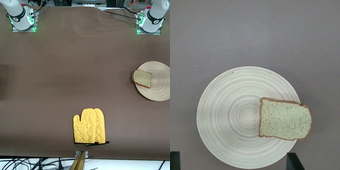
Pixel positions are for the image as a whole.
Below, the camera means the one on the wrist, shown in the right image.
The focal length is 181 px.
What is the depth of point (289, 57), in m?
0.527
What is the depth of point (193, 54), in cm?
52.6
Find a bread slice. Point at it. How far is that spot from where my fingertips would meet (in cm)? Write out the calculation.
Where the fingertips would meet: at (234, 156), depth ≈ 16.4 cm
Bread slice: at (285, 120), depth ≈ 49.9 cm
Ahead = object depth − fingertip depth = 49.9 − 16.4 = 33.5 cm
Right of the fingertips ≈ 12.3 cm
Down from the fingertips ≈ 2.7 cm
Straight-line distance = √(ahead² + right² + down²) = √(33.5² + 12.3² + 2.7²) = 35.8 cm
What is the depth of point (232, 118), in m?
0.539
